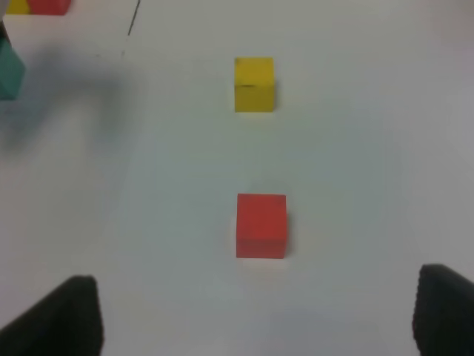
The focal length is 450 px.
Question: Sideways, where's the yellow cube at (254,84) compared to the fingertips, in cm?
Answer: 2.4 centimetres to the right.

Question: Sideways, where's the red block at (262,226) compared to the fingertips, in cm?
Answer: 2.3 centimetres to the right.

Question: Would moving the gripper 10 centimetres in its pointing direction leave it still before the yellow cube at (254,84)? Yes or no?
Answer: Yes.

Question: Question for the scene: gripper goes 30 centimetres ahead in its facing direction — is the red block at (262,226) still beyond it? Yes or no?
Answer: No.

